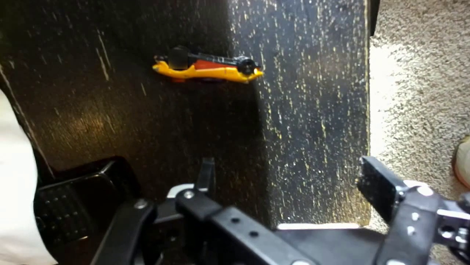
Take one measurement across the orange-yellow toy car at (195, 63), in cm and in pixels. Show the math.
Physical size ≈ 6.7 cm
Edge pixels: (155, 63), (258, 65)
Size in pixels = sqrt((258 - 155)^2 + (65 - 63)^2) = 103 px
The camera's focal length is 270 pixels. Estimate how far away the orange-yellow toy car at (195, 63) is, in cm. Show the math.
Depth = focal length * physical size / size in pixels = 270 * 6.7 / 103 = 17.6 cm
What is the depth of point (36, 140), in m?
0.208
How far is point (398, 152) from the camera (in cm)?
71.2
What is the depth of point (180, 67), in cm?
17.3
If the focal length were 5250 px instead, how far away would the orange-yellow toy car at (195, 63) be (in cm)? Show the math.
Depth = focal length * physical size / size in pixels = 5250 * 6.7 / 103 = 341.5 cm
